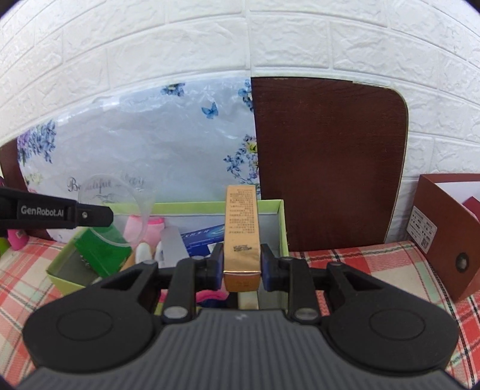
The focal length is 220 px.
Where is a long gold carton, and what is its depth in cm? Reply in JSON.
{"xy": [241, 227], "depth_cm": 14.1}
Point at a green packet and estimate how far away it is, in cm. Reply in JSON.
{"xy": [101, 249], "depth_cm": 23.1}
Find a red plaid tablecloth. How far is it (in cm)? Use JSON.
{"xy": [360, 261], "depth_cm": 27.5}
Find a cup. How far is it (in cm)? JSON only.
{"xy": [129, 204], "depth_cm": 30.4}
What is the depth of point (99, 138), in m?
0.264
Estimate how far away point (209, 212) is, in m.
0.292
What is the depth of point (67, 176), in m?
0.295
